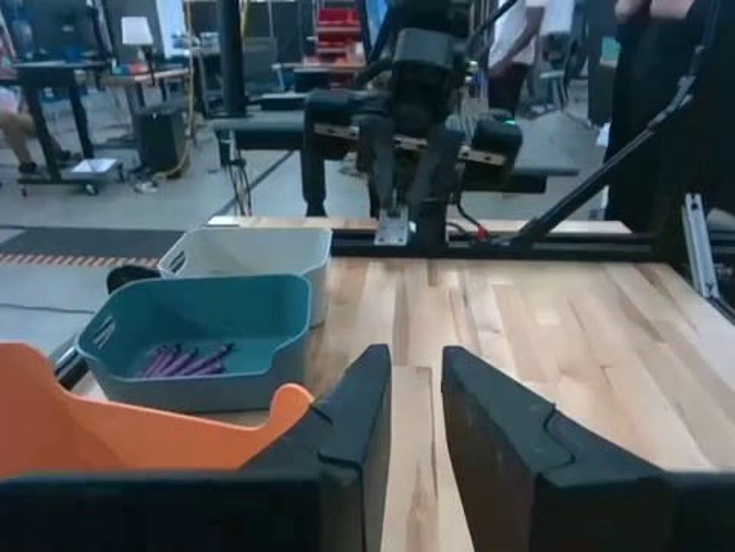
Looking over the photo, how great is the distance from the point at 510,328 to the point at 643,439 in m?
0.193

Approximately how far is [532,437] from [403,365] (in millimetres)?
464

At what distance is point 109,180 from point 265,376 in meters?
4.314

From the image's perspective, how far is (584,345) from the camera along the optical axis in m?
0.549

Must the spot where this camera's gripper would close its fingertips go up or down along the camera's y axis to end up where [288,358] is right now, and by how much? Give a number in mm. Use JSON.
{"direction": "down", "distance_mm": 51}

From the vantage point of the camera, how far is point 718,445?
410 millimetres

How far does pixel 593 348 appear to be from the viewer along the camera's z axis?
0.542 meters

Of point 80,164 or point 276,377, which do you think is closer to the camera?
point 276,377

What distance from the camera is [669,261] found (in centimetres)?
72.6

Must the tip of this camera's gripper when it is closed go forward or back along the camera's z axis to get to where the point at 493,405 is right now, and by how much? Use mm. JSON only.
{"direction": "back", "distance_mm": 34}

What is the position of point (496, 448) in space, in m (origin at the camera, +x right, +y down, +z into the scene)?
(0.019, 0.025, 0.071)

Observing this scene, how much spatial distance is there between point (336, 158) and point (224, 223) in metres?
0.506

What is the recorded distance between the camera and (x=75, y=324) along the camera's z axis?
2213 millimetres

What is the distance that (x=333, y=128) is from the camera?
1.400ft

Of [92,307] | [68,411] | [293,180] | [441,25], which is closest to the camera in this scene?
[68,411]

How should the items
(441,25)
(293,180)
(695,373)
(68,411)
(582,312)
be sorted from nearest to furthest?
(68,411)
(441,25)
(695,373)
(582,312)
(293,180)

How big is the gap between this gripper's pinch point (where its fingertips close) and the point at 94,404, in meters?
0.335

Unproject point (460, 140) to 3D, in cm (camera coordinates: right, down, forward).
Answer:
(7.6, -11.1, 40.5)

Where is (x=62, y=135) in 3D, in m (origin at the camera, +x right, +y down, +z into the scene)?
(-2.657, -1.219, 4.314)

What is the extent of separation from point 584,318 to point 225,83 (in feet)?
2.914

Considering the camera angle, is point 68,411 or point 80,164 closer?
point 68,411

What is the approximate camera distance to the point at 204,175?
4.324 m

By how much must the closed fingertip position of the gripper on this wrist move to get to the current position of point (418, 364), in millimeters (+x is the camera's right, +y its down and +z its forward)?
(43, 73, 416)

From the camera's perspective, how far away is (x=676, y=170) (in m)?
0.676

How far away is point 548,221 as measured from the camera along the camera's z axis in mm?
728

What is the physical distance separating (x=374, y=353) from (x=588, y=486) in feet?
0.188
